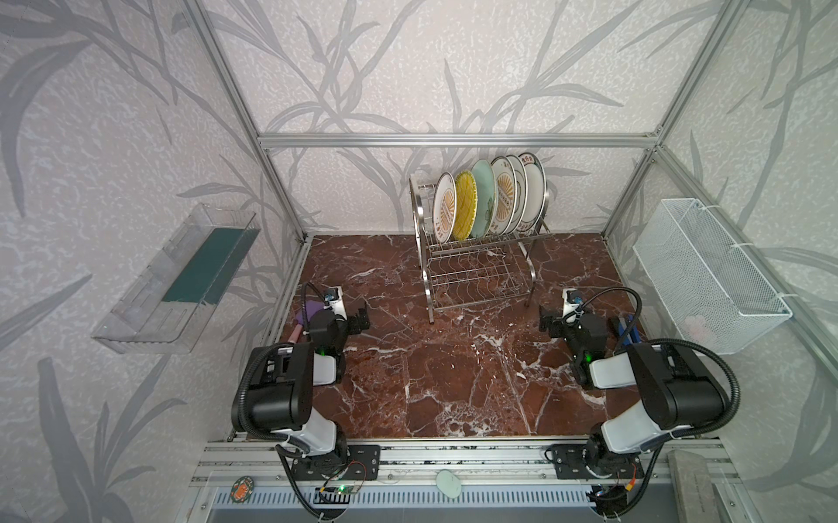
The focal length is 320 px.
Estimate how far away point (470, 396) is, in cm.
85.4
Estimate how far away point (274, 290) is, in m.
1.107
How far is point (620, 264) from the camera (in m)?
1.204
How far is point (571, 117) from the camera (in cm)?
94.2
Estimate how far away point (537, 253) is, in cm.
119.5
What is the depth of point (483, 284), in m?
1.091
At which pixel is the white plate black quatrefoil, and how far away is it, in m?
(517, 164), 0.753 m
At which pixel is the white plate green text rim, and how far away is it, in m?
(536, 199), 0.795 m
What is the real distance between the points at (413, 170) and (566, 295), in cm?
62.1
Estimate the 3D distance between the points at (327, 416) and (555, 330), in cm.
63.5
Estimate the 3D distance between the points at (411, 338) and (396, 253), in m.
0.352
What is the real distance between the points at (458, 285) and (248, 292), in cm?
63.4
